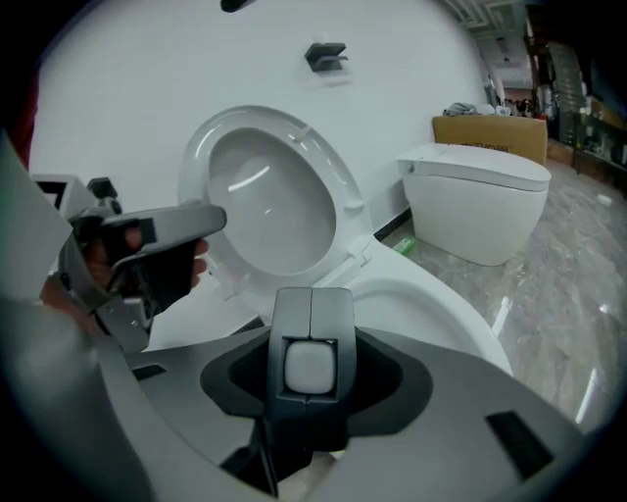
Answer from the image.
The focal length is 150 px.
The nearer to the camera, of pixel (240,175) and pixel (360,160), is pixel (240,175).
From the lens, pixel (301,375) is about 7cm away.
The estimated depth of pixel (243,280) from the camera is 27cm.
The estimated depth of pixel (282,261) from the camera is 32cm.
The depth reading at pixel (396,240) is 90cm.
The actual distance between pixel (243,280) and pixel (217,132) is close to 29cm.
